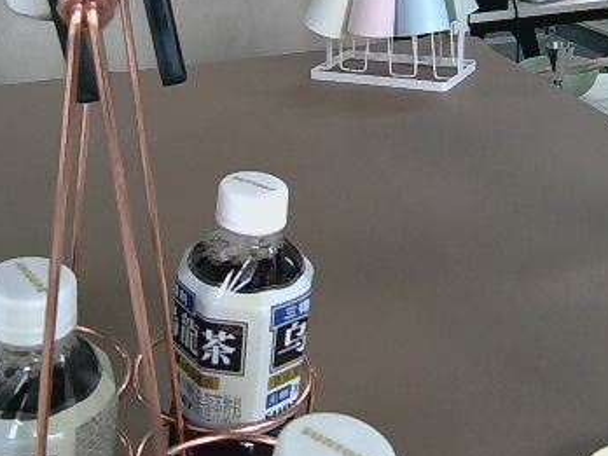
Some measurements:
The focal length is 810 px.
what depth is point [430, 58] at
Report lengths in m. 1.29 meters
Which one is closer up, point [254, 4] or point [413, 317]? Point [413, 317]
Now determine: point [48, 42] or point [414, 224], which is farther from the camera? Point [48, 42]
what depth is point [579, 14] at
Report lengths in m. 2.17 meters
